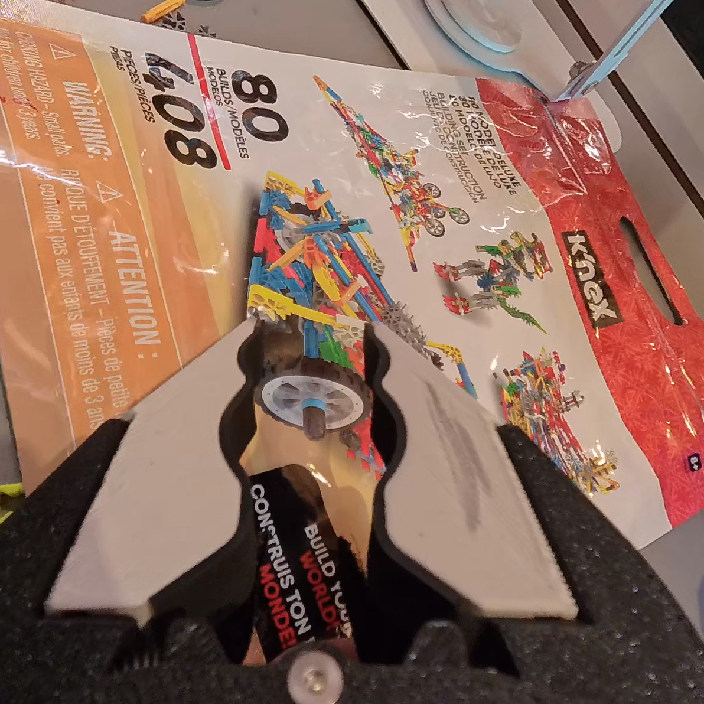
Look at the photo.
Operator: How far from the camera would you say the spot at (398, 155) is? In meters, please. Answer in a sentence.
Robot: It's roughly 0.234 m from the lens.
Operator: farther from camera: the spot at (469, 56) than the spot at (169, 334)? Answer yes or no.
Robot: Yes
Operator: What's the z-distance of the spot at (615, 468) from the camera? In meters, please. Tell me briefly.
Robot: Depth: 0.223 m.
